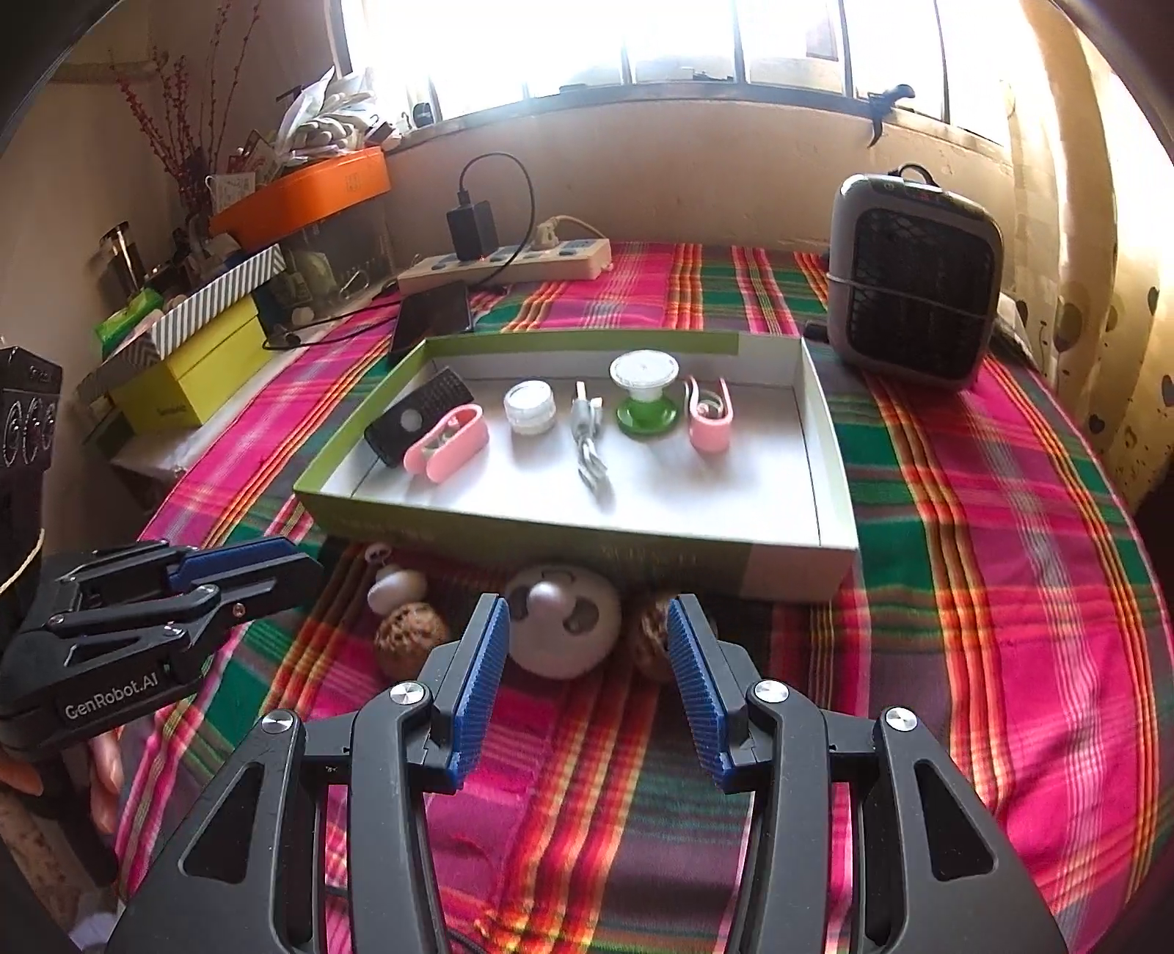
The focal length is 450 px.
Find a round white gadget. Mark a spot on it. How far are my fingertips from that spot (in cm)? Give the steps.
Where the fingertips would meet: pixel (587, 617), depth ≈ 12.9 cm
Round white gadget: pixel (532, 398), depth ≈ 23.7 cm
Ahead = object depth - fingertip depth = 23.7 - 12.9 = 10.8 cm
Right of the fingertips ≈ -2.9 cm
Down from the fingertips ≈ -8.7 cm
Total distance = sqrt(ahead^2 + right^2 + down^2) = sqrt(10.8^2 + (-2.9)^2 + (-8.7)^2) = 14.2 cm
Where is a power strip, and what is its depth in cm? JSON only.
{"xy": [585, 256], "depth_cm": 40.5}
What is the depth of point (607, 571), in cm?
16.2
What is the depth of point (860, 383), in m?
0.24
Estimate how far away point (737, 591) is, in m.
0.15
